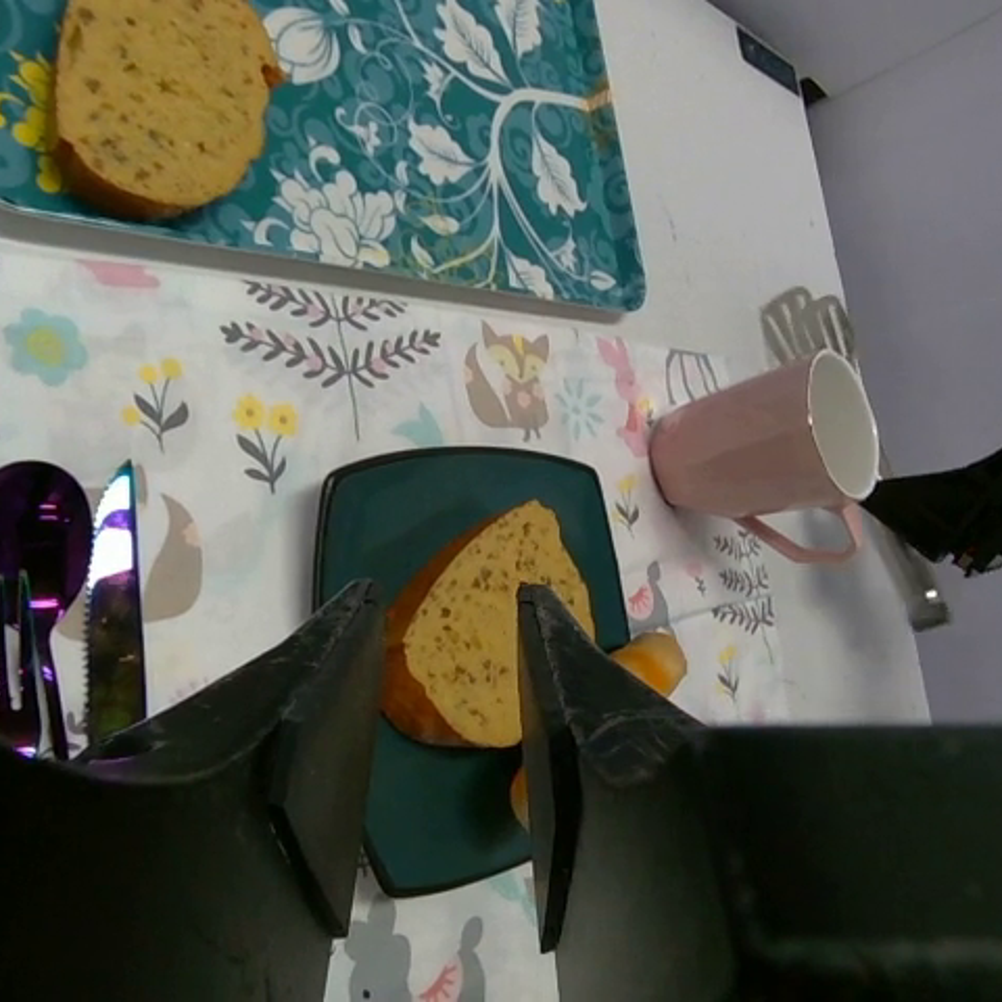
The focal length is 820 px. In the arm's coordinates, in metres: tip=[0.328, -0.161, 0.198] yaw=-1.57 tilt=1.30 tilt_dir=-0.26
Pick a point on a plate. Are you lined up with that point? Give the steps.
Plate: at (380, 522)
Where the gripper would land if it went straight down: (105, 676)
Offset right in the picture: about 0.093 m
Offset up in the picture: about 0.069 m
Picture right, in the arm's axes = (cos(yaw), sin(yaw)) = (cos(-1.57), sin(-1.57)) = (0.001, -1.000)
Picture up, in the arm's axes = (-sin(yaw), cos(yaw)) = (1.000, 0.001)
Move = offset right * picture right + offset up * picture up = 0.093 * (0.001, -1.000) + 0.069 * (1.000, 0.001) = (0.069, -0.093) m
New position = tip + move = (0.328, -0.161) + (0.069, -0.093) = (0.397, -0.254) m
Distance to move = sqrt(0.069^2 + (-0.093)^2) = 0.116 m
Lined up (within 0.02 m)? 0.116 >= 0.02, so no
